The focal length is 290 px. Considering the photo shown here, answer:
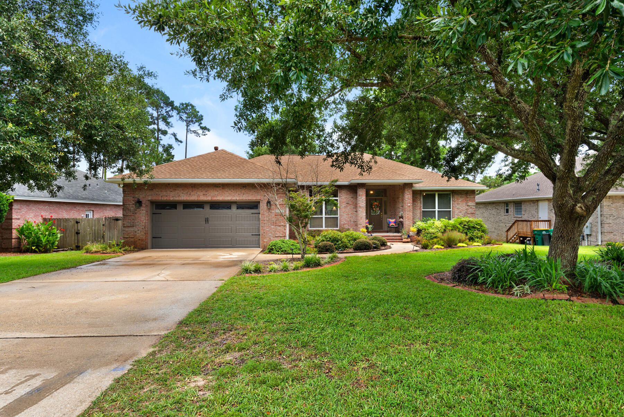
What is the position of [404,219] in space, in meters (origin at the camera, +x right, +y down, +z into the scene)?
(5.25, 0.60, 16.77)

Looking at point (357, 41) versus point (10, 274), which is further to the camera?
point (10, 274)

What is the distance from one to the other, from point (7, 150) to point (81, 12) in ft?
28.0

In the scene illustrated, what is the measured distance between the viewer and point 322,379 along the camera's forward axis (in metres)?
2.85

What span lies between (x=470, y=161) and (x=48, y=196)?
2082cm

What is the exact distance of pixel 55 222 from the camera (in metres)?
14.5

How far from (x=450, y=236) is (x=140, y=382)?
44.3 feet

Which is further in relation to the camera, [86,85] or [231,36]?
[86,85]

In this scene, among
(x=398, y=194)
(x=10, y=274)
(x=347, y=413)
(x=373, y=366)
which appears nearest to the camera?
(x=347, y=413)

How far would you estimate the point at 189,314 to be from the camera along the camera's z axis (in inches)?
189

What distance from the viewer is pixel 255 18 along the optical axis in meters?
4.85

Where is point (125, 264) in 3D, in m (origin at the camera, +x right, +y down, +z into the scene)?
(-6.39, 1.91, 10.07)

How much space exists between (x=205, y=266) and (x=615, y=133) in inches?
407

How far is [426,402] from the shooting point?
8.21 ft

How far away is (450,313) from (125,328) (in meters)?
4.88

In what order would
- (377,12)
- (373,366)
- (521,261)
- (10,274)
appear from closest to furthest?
(373,366) → (377,12) → (521,261) → (10,274)

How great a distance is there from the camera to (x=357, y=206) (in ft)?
54.6

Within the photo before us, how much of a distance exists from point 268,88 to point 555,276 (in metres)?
6.56

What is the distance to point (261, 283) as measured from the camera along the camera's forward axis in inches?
268

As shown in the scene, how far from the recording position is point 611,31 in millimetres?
2900

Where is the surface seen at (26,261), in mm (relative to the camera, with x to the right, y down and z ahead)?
(-10457, 1937, 10773)

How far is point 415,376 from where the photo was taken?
286 cm

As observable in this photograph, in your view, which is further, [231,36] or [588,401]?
[231,36]
